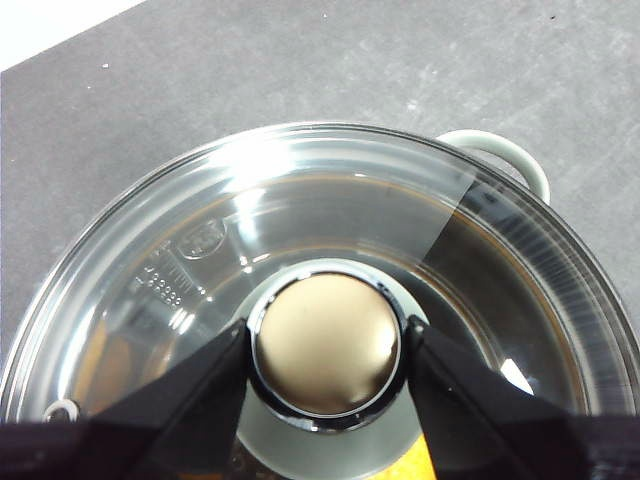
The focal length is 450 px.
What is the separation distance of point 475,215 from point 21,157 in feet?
1.273

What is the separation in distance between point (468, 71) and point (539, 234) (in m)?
0.278

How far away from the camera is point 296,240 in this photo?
217mm

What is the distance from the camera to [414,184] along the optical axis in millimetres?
211

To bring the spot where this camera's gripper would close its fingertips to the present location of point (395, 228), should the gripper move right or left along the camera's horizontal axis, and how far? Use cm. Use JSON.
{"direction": "right", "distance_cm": 3.3}

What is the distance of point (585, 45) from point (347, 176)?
0.363m

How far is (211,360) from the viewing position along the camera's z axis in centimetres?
10.2

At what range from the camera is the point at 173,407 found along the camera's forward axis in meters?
0.083

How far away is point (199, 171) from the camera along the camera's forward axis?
0.205 m

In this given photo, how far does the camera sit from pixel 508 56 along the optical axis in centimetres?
43.2

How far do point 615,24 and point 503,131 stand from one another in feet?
0.613

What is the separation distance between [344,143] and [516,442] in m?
0.162

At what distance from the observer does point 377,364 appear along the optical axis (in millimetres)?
112

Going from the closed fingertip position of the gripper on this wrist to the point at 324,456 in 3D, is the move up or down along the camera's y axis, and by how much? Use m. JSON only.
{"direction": "down", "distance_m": 0.032}

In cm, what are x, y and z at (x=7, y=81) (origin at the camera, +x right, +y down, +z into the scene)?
(-30.5, -15.2, 43.3)

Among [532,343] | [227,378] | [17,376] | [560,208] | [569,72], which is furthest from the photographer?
[569,72]

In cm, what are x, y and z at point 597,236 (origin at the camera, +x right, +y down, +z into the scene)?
(20.7, -0.3, 35.1)

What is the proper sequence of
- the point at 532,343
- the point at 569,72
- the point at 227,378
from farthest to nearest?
the point at 569,72 → the point at 532,343 → the point at 227,378

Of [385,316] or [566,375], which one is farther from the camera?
[566,375]

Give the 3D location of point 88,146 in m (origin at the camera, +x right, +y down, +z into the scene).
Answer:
(-0.205, -0.081, 0.391)

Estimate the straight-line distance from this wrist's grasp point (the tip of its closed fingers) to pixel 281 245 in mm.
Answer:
90

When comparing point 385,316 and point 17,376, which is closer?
point 385,316

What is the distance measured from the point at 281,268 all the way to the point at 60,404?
0.104 m

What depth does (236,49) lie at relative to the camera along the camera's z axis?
17.20 inches

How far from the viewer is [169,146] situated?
0.386 meters

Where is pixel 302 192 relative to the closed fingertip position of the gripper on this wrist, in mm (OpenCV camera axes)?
(-12, -50, 80)

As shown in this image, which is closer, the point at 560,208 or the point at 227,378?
the point at 227,378
